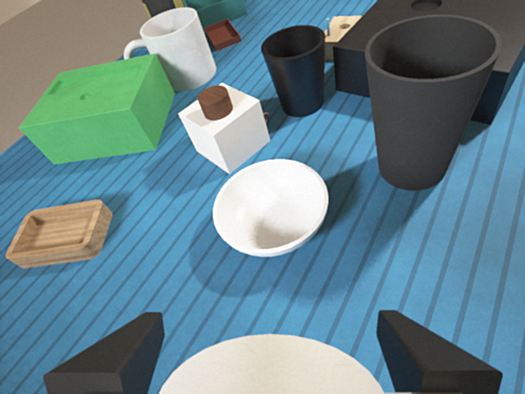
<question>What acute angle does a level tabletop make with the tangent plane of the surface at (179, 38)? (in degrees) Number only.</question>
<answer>90</answer>
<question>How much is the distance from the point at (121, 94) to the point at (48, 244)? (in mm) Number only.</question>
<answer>175</answer>
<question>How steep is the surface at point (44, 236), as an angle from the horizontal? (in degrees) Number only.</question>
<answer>0</answer>
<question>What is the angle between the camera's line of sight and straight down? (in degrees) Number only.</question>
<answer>41</answer>
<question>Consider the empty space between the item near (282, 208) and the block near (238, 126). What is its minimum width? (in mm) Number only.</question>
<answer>34</answer>
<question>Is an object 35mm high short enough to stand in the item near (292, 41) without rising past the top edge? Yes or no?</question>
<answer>Yes</answer>
